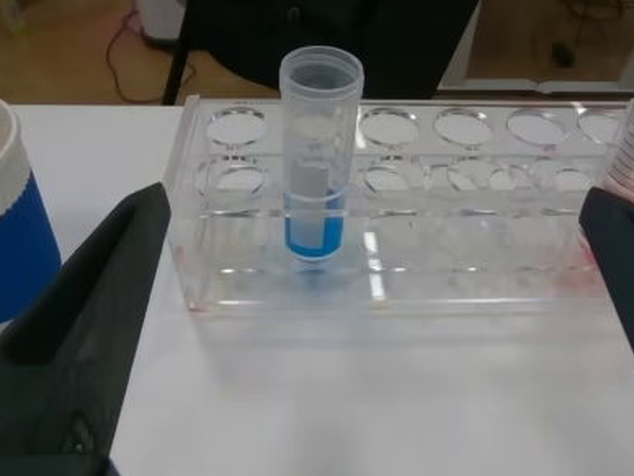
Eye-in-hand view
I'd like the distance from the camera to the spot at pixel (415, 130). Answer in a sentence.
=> Seen from the camera, the spot at pixel (415, 130) lies at a depth of 0.252 m.
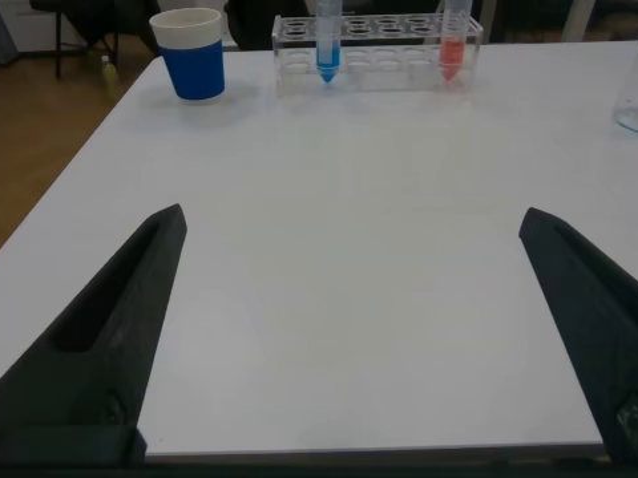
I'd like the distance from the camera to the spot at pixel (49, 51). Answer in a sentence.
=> Seen from the camera, the spot at pixel (49, 51) lies at a depth of 2.790 m.
